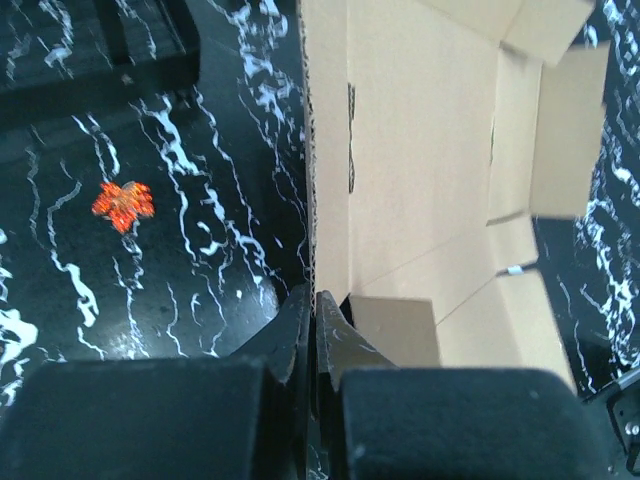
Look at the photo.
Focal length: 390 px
### Distance from camera to the box located at column 420, row 180: does it exceed 20cm? Return a boolean.
true

### Distance from camera to the surface at column 489, row 339: does it exceed 59cm? Return a boolean.
false

### Distance from camera to the surface at column 458, row 112: does it exceed 14cm? Return a boolean.
true

### Distance from camera to the surface at column 406, row 179: does it exceed 70cm? Return a boolean.
false

### Distance from camera to the surface at column 8, row 302: does it exceed 14cm? Return a boolean.
true

### Distance from camera to the surface at column 206, row 78: does it exceed 75cm? Return a boolean.
false

